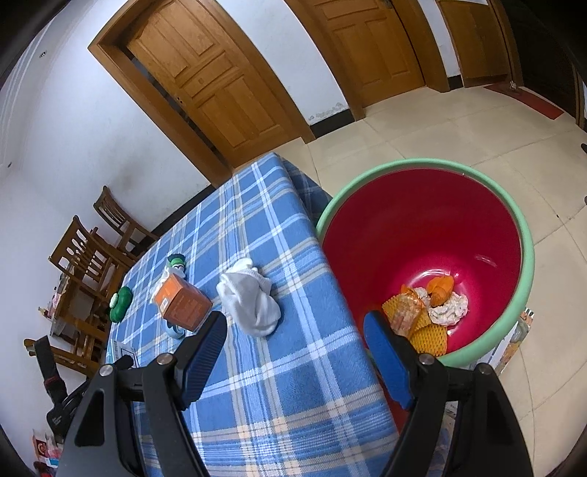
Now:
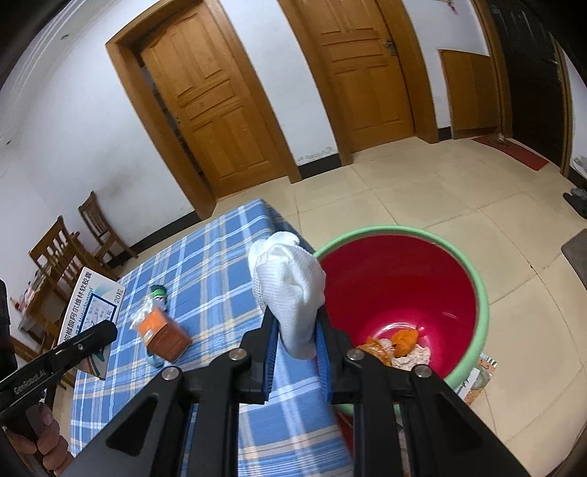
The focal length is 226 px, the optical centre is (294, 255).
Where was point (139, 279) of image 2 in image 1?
[158, 255]
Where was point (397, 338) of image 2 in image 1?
[432, 286]
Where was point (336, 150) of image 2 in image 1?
[346, 106]
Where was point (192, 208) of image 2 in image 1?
[208, 182]
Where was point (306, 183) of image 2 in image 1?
[320, 142]
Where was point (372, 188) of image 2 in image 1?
[388, 140]
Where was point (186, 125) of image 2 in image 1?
[189, 103]
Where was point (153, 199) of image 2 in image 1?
[168, 181]
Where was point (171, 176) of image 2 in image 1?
[182, 155]
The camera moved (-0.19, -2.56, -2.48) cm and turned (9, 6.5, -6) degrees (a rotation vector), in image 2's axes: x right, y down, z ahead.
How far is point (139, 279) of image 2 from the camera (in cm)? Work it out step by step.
In image 1: (158, 255)
Lens distortion: too large to triangulate
Depth by eye ≈ 44.0 cm
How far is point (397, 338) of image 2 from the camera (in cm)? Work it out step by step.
In image 1: (432, 286)
Lens distortion: too large to triangulate
Depth by eye ≈ 38.4 cm
